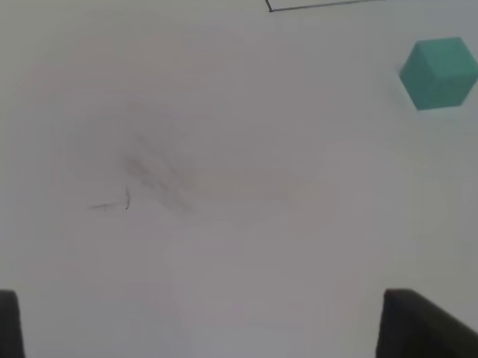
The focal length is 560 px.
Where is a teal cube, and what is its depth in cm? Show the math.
Pixel: (441, 73)
Edge pixels: (437, 40), (444, 107)
Size in the image = √((444 − 437)² + (107 − 40)²) = 67 px
True size ≈ 5.8 cm
Distance = focal length × true size / size in the image = 560 × 5.8 / 67 = 48.5 cm
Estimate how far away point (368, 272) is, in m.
0.404
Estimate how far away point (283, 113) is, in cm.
48.3
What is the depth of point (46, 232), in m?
0.402
